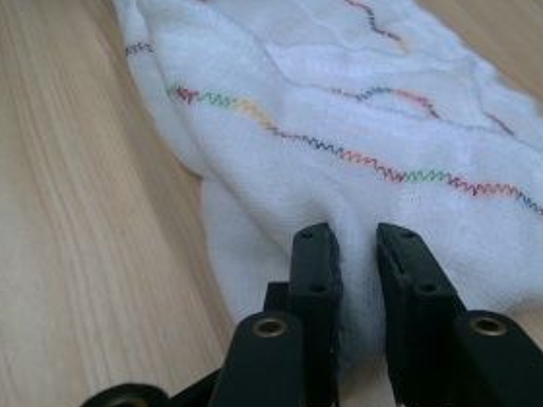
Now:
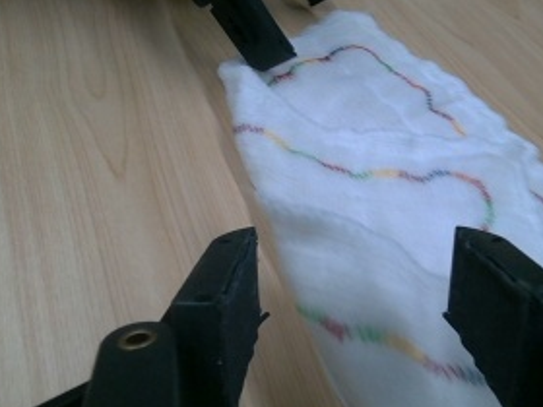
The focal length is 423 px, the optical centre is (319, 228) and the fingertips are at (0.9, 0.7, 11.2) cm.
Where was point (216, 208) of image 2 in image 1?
[104, 165]
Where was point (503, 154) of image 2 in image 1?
[453, 70]
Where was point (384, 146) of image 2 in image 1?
[314, 61]
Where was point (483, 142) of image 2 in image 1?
[431, 58]
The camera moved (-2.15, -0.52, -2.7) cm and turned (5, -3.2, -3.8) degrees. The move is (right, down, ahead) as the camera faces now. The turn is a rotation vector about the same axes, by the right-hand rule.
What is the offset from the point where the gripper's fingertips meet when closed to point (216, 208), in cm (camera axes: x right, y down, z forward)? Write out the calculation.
Same point in image 1: (104, 165)
Lens distortion: small
Corrected for the turn = (104, 165) rotated by (-5, 3.2, 3.8) degrees = (138, 191)
Disparity in x = 138 - 216 = -78 px
Pixels from centre = 138 - 319 = -181 px
Depth = (focal length × move right - pixels from centre × move ahead) / disparity = (423 × (-2.15) - (-181) × (-2.7)) / (-78) = (-909.45 - 488.7) / (-78) = -1398.15 / (-78) = 17.9 cm
Right of the camera = (x - centre x) × depth / focal length = (216 - 319) × 17.9 / 423 = -4.4 cm
Down from the camera = (y - centre y) × depth / focal length = (208 - 228) × 17.9 / 423 = -0.8 cm
From the fingertips = (right, down, depth) - fingertips = (-4.4, -0.8, 17.9) - (0.9, 0.7, 11.2) = (-5.3, -1.5, 6.7) cm
Between the fingers? no
